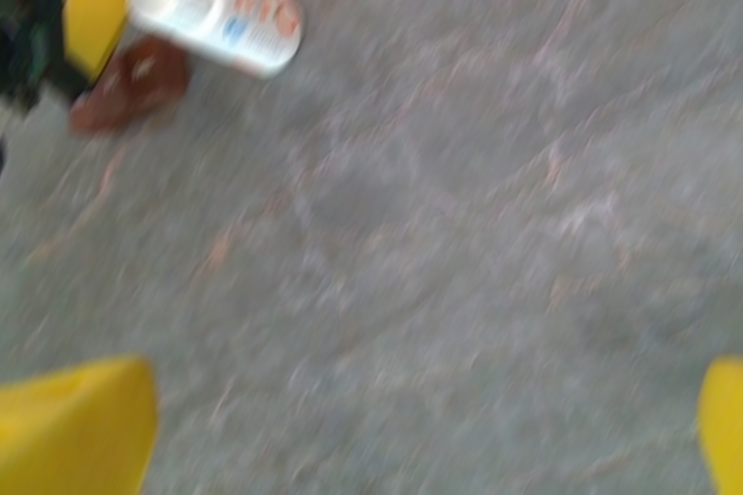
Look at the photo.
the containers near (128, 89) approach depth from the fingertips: 27.2 centimeters
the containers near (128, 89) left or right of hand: left
